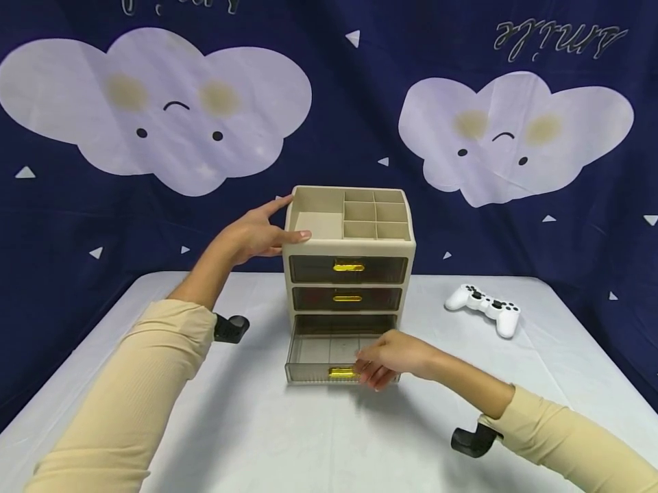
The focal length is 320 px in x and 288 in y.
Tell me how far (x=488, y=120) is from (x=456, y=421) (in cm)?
57.7

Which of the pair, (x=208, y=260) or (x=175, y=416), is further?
(x=175, y=416)

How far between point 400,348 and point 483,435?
141 mm

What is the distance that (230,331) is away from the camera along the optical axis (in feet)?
1.239

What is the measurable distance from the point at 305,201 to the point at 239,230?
0.218 meters

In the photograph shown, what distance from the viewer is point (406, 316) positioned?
686 millimetres

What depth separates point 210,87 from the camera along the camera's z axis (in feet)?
1.846

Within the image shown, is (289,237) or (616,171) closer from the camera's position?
(289,237)

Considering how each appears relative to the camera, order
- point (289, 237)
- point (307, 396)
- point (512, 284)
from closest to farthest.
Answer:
point (289, 237), point (307, 396), point (512, 284)

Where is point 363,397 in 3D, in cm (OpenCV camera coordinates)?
(5.7, 27.8, 52.9)

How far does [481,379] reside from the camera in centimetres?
35.3

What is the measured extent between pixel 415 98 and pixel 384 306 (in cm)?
41.8

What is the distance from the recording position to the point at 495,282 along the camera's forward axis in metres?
0.806

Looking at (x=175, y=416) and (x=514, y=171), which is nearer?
(x=175, y=416)

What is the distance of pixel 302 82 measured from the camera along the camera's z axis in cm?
56.3

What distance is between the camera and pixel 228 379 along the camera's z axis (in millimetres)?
561

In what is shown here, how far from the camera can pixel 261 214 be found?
0.476 metres

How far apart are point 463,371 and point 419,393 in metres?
0.198

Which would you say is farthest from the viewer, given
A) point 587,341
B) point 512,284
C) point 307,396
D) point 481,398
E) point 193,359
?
point 512,284

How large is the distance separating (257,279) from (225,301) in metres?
0.089

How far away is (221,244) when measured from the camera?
1.291 ft

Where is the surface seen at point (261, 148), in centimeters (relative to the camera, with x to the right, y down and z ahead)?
(-12.3, -20.3, 62.0)

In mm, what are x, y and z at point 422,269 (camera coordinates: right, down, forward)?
(238, 64, 799)
